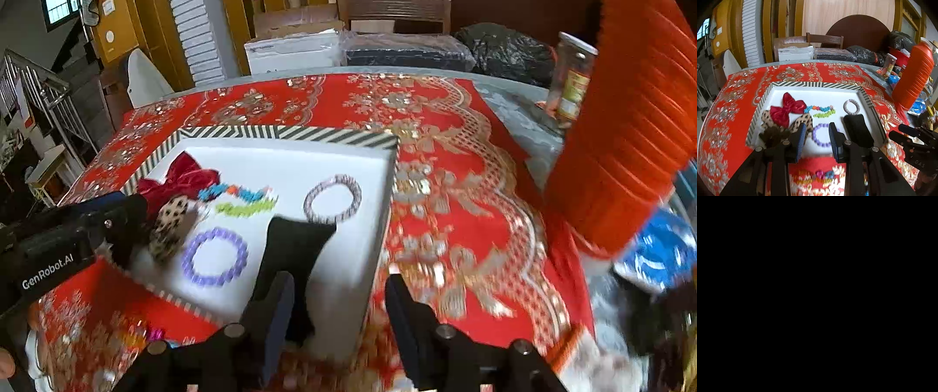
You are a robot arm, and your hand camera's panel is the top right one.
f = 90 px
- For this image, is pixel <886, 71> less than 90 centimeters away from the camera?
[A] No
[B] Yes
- [B] Yes
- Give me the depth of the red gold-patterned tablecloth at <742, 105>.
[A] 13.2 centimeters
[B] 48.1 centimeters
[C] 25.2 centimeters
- [C] 25.2 centimeters
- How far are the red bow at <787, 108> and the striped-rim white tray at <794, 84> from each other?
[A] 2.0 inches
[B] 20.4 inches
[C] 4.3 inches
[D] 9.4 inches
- [C] 4.3 inches
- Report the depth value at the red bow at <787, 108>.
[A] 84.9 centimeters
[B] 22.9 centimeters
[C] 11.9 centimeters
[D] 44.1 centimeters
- [B] 22.9 centimeters
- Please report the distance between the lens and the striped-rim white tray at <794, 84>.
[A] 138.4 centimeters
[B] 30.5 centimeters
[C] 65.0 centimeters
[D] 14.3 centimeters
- [B] 30.5 centimeters
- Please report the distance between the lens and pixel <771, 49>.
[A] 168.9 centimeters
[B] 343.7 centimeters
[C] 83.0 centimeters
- [C] 83.0 centimeters
